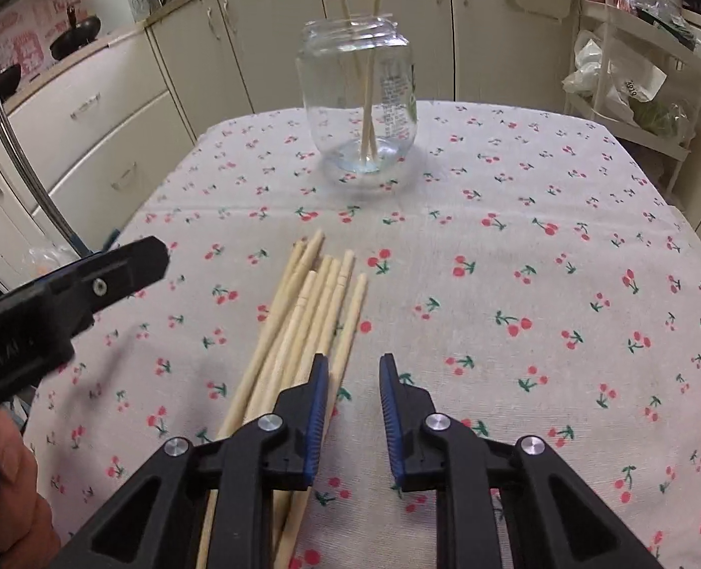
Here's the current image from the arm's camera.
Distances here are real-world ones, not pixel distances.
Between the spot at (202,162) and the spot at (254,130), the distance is 7.3 cm.
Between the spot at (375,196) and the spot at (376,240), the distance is 4.5 cm.
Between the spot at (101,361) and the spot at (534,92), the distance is 107.1 cm.
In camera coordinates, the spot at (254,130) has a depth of 31.9 cm.
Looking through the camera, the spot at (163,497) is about 4.7 cm away.
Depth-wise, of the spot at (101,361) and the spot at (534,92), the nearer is the spot at (101,361).
